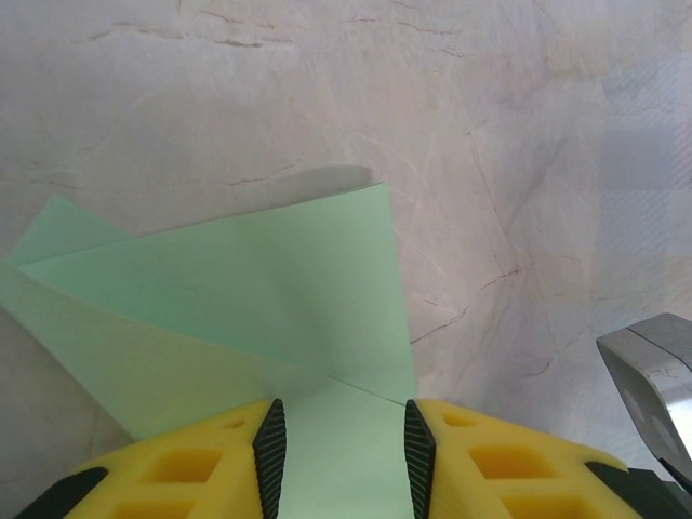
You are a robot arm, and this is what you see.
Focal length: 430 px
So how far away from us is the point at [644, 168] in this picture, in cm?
25.8 cm
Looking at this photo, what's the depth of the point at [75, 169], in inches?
2.7 in
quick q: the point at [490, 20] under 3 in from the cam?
No
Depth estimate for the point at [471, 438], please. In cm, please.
7.1 cm
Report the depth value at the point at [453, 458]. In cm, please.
6.5 cm
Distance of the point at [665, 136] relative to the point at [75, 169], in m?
0.346 m
